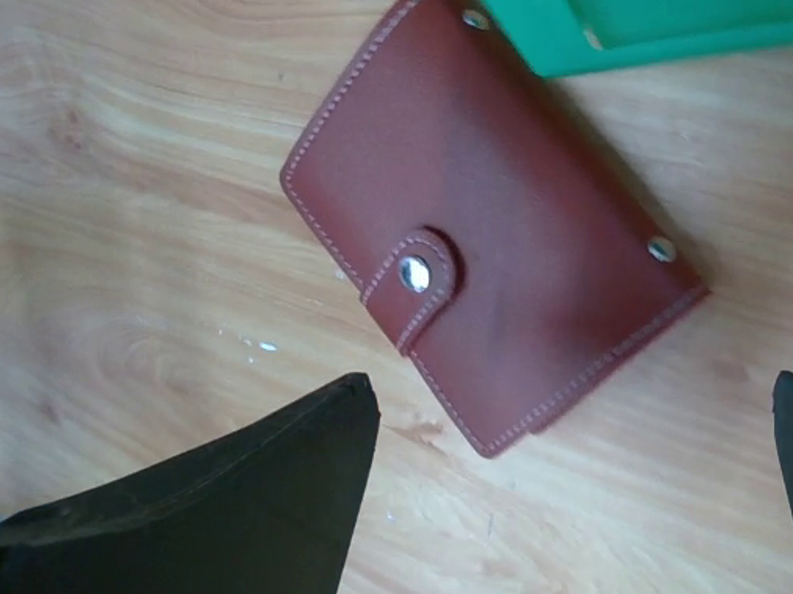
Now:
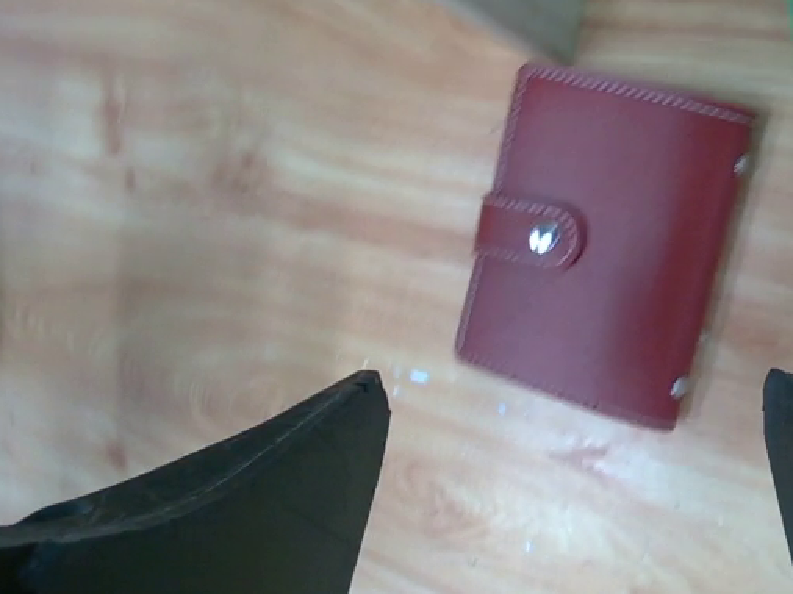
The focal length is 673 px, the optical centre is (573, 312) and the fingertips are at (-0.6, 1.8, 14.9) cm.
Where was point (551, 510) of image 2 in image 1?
[402, 482]
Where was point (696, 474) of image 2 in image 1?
[528, 457]
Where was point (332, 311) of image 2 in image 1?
[183, 277]
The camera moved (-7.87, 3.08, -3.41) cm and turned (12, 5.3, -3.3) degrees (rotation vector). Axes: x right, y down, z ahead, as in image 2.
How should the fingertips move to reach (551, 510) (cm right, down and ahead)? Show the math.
Match in image 1: (402, 482)
Lens distortion: small
Corrected for the turn = (402, 482) rotated by (-12, -5.3, 3.3) degrees = (302, 637)
Disparity in x = 302 - 551 = -249 px
Pixels from centre = 302 - 573 = -271 px
Depth = (focal length * move right - pixels from centre * move ahead) / disparity = (673 * (-7.87) - (-271) * (-3.41)) / (-249) = (-5296.51 - 924.11) / (-249) = -6220.62 / (-249) = 25.0 cm
Right of the camera = (x - centre x) * depth / focal length = (551 - 573) * 25.0 / 673 = -0.8 cm
Down from the camera = (y - centre y) * depth / focal length = (510 - 312) * 25.0 / 673 = 7.4 cm
Offset = (right, down, depth) - fingertips = (-0.8, 7.4, 25.0) - (-0.6, 1.8, 14.9) = (-0.2, 5.6, 10.1) cm
Between the fingers? no
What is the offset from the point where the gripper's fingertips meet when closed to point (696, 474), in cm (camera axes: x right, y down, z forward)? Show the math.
Match in image 1: (528, 457)
Lens distortion: small
Corrected for the turn = (528, 457) rotated by (-12, -5.3, 3.3) degrees = (446, 612)
Disparity in x = 446 - 696 = -250 px
Pixels from centre = 446 - 573 = -127 px
Depth = (focal length * move right - pixels from centre * move ahead) / disparity = (673 * (-7.87) - (-127) * (-3.41)) / (-250) = (-5296.51 - 433.07) / (-250) = -5729.58 / (-250) = 22.9 cm
Right of the camera = (x - centre x) * depth / focal length = (696 - 573) * 22.9 / 673 = 4.2 cm
Down from the camera = (y - centre y) * depth / focal length = (474 - 312) * 22.9 / 673 = 5.5 cm
Offset = (right, down, depth) - fingertips = (4.2, 5.5, 22.9) - (-0.6, 1.8, 14.9) = (4.8, 3.7, 8.0) cm
Between the fingers? no
